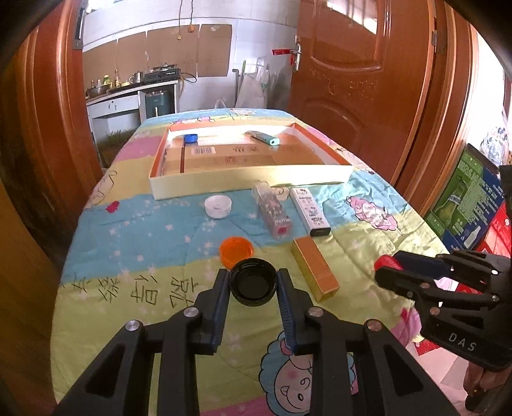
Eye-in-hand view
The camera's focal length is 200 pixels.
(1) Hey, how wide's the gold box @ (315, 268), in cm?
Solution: 2.4 centimetres
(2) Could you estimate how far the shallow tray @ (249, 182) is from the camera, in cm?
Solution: 25.3 centimetres
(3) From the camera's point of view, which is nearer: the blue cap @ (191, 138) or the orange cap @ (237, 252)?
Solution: the orange cap
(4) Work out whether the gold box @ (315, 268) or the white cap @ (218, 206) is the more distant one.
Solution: the white cap
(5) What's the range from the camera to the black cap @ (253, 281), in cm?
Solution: 11.6 centimetres
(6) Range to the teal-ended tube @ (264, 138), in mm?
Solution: 370 millimetres
